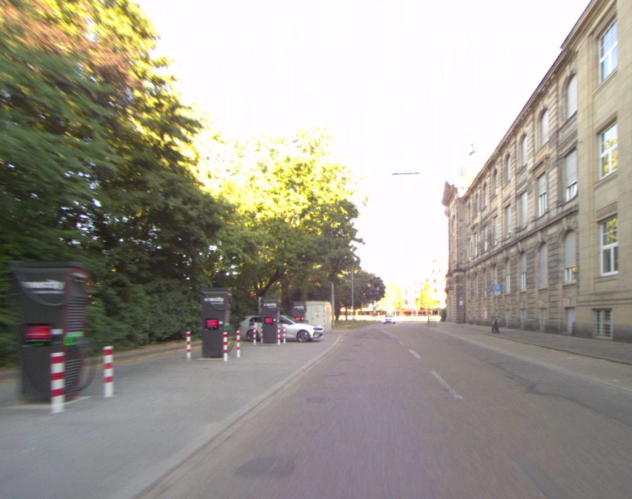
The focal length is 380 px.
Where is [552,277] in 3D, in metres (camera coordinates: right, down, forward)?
(14.23, 1.55, 21.07)

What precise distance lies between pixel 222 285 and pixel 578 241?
64.2 ft

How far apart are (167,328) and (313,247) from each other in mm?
11081

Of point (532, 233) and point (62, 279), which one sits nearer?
point (62, 279)

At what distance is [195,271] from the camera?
66.3ft

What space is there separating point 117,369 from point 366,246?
22362 millimetres

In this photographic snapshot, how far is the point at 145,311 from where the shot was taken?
15.4 meters

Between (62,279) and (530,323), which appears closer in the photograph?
(62,279)

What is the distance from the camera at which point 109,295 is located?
13.9m

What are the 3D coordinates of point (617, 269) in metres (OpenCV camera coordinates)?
(14.81, 0.83, 16.82)

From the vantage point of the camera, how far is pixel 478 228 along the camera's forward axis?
39.7m

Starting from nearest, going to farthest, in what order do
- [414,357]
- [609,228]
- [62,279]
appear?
1. [62,279]
2. [414,357]
3. [609,228]

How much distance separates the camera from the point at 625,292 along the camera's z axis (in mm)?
13965

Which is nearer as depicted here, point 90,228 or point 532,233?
point 90,228

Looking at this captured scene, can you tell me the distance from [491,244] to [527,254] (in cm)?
975

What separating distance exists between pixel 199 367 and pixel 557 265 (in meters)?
19.8

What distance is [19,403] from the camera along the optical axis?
7449 millimetres

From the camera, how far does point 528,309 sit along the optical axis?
24484 millimetres

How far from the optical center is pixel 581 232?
707 inches

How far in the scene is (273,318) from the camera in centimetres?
1928

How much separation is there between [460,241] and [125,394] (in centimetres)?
4427

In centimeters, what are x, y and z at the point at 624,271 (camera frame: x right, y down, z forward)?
(1283, 80, 1415)

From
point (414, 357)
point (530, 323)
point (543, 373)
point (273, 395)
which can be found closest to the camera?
point (273, 395)
